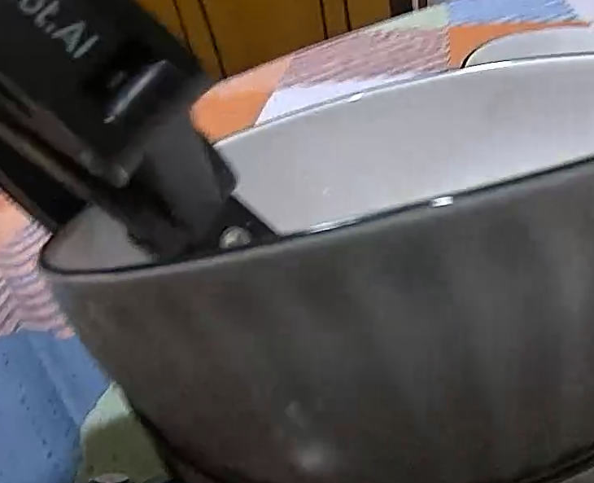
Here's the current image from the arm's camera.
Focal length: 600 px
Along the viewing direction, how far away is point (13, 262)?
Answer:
30 cm.
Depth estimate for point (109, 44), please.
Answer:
8 cm.
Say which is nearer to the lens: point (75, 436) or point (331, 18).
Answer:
Point (75, 436).
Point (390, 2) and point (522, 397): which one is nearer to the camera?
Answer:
Point (522, 397).
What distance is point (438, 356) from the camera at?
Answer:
5 cm.
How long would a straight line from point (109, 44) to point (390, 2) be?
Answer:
72 cm.
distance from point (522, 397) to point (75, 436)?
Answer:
17 cm.
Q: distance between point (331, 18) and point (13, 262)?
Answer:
54 cm.
